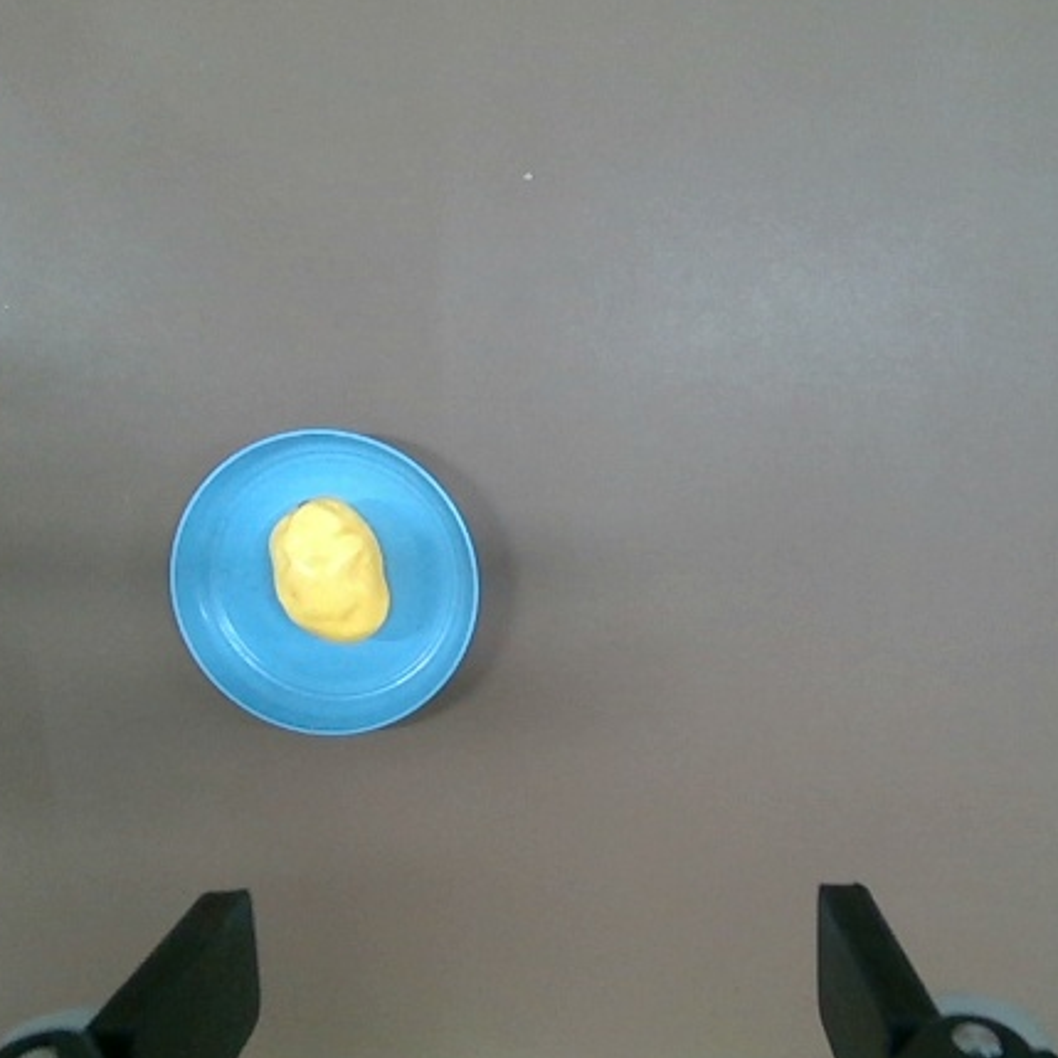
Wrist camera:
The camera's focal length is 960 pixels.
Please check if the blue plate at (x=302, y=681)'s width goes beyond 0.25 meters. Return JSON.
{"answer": false}
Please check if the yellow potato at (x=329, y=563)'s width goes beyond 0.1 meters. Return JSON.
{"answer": false}
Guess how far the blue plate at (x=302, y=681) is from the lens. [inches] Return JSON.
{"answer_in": 24.7}
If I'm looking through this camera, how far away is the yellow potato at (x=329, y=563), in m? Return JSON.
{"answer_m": 0.571}
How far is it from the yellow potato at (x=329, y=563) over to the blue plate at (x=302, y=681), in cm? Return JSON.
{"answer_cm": 10.3}
